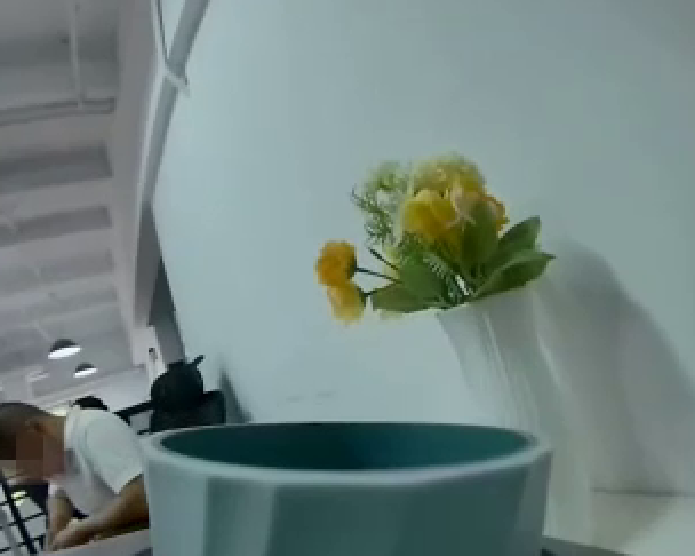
From the viewpoint of this photo, the surface at 99,312 is 167.1 in away.
From the viewpoint of this photo, the surface at 209,170 is 41.0 in away.
From the viewpoint of this photo, the surface at 110,463 is 26.6 in away.
From the viewpoint of this photo, the surface at 211,232 is 43.7 in away.
From the viewpoint of this photo, the surface at 465,186 is 10.1 in away.
